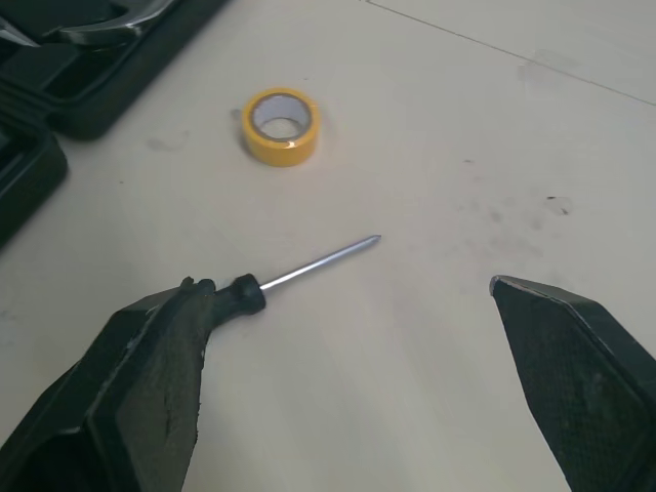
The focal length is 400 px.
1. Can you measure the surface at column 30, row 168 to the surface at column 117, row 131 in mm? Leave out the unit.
59
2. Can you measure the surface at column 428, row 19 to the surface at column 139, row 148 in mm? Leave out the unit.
241
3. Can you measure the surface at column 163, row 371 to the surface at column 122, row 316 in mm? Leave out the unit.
12
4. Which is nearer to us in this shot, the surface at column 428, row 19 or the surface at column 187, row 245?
surface at column 187, row 245
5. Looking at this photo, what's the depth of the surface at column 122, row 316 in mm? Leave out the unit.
68
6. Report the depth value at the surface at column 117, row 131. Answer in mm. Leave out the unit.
245
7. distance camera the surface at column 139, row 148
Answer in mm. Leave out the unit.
242
